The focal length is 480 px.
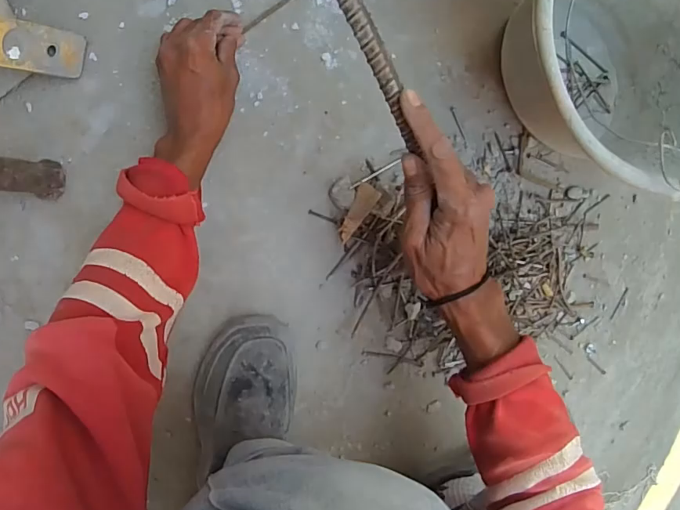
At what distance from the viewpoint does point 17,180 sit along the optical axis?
401mm

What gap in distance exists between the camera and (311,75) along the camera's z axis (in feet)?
1.588

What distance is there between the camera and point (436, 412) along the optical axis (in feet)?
1.954

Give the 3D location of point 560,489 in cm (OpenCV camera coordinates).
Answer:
(18.7, 18.6, 32.4)

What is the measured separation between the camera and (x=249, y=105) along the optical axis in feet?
1.582

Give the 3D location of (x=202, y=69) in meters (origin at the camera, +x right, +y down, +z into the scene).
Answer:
(-0.117, -0.164, 0.389)

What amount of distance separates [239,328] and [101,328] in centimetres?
21.2

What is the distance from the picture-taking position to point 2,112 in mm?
442

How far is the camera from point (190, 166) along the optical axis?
0.399 m

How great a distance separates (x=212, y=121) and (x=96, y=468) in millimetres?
307

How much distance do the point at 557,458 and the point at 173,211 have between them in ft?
1.218

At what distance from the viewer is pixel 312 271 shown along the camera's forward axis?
0.530 meters

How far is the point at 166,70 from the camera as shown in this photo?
39.0 centimetres

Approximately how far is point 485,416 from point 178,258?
0.287 meters

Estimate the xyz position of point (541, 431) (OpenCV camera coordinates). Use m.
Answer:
(0.169, 0.142, 0.346)

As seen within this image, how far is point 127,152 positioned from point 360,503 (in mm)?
446

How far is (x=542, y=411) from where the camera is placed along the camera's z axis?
35.1 cm

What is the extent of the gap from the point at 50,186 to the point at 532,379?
1.659ft
